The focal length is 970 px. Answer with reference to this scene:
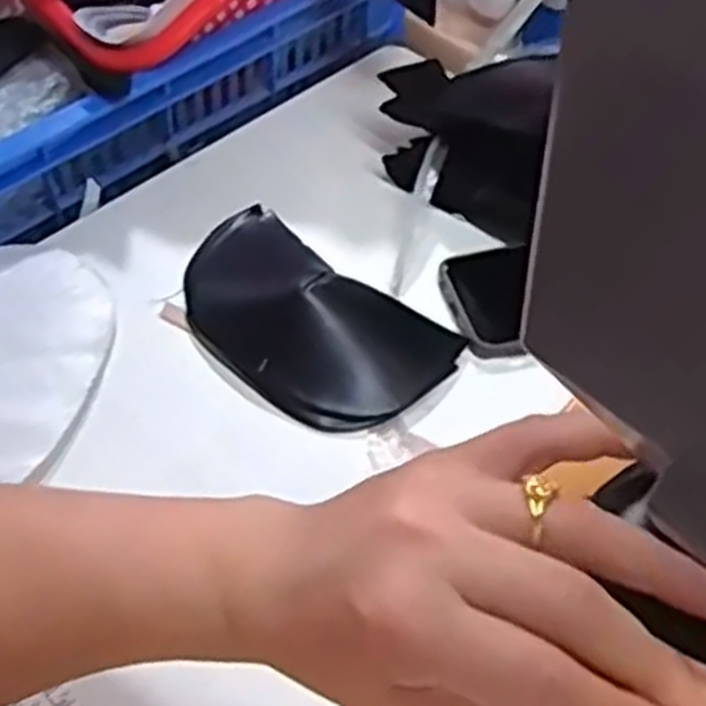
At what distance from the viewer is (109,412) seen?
0.521 meters

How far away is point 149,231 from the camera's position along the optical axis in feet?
1.983

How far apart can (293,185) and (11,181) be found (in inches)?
7.07

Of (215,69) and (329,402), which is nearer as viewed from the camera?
(329,402)

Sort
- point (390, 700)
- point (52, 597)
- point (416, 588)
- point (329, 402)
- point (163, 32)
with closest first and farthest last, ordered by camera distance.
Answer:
point (416, 588) → point (390, 700) → point (52, 597) → point (329, 402) → point (163, 32)

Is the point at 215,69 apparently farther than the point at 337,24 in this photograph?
No

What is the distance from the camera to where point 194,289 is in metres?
0.569

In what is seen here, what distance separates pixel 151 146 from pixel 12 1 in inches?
6.93

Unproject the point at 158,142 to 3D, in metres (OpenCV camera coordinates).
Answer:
(-0.135, -0.146, 0.664)

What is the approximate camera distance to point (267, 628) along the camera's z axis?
11.11 inches

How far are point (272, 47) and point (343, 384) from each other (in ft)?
0.919

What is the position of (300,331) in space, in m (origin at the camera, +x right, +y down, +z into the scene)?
(-0.029, -0.012, 0.526)

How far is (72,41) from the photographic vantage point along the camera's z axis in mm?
625

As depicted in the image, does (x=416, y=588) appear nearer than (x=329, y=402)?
Yes

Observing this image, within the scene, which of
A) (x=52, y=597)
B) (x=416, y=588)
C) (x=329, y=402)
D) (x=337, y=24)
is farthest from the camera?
(x=337, y=24)

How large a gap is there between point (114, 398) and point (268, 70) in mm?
298

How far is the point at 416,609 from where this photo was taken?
0.239 meters

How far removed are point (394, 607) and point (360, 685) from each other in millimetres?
40

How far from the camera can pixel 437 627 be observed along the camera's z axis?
9.36 inches

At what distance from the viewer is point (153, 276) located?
1.908ft

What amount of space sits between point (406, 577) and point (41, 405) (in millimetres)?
318

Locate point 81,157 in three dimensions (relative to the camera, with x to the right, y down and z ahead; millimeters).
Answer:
(-178, -128, 625)

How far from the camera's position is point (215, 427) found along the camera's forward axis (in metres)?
0.527
